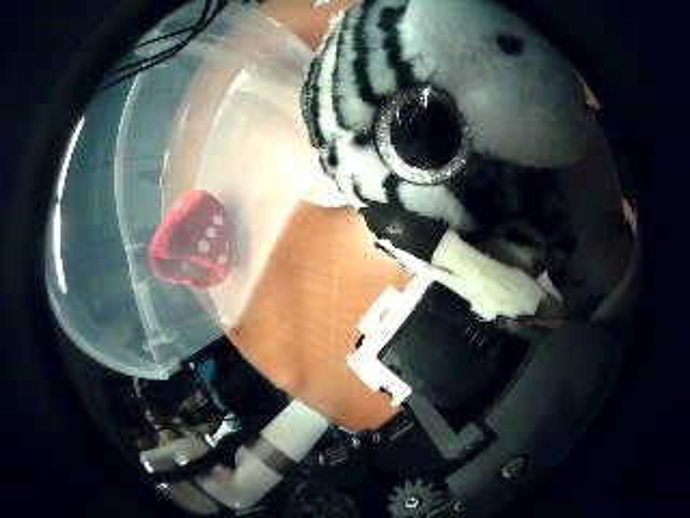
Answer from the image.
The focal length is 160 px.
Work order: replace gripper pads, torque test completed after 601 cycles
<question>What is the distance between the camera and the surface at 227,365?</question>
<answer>512 mm</answer>
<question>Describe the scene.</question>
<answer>A round, wide-angle view shows a wooden surface with a translucent plastic container on the left, holding or overlapping a pinkish-red item with pale dots. At the upper right is a plush toy with black and white markings and a large shiny eye. Dark mechanical parts, including a small gear, line the bottom and right.</answer>
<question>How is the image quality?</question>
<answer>The picture is slightly soft, with bright glare near the middle and dark edges around a circular view.</answer>
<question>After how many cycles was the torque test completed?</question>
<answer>601 cycles</answer>
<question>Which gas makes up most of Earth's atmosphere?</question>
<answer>Nitrogen</answer>
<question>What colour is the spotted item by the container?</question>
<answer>Pinkish red</answer>
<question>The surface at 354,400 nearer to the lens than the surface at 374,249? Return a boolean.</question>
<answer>false</answer>
